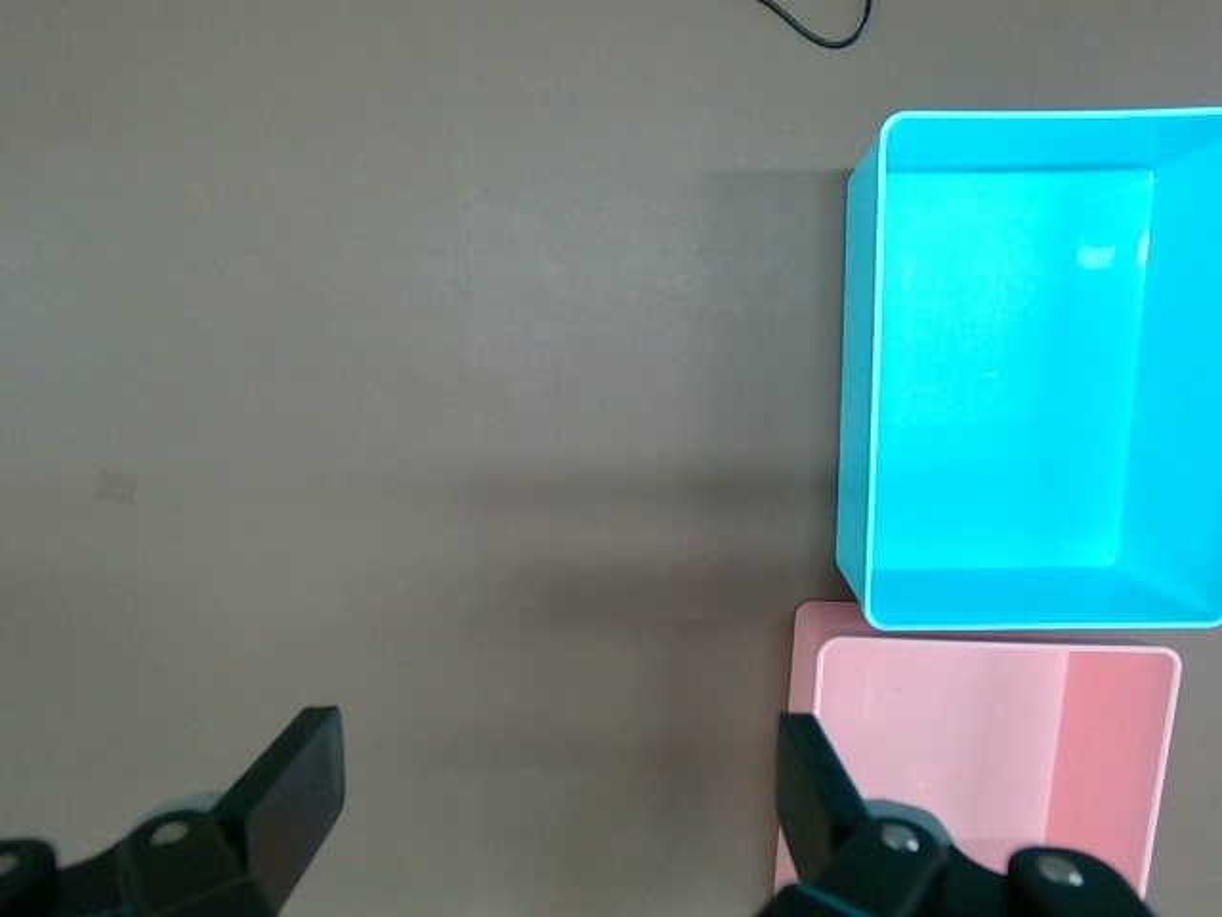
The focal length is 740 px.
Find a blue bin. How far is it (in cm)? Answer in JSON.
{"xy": [1033, 402], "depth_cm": 55.8}
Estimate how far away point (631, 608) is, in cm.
58.3
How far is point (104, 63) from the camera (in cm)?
53.0
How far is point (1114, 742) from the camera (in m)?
0.534
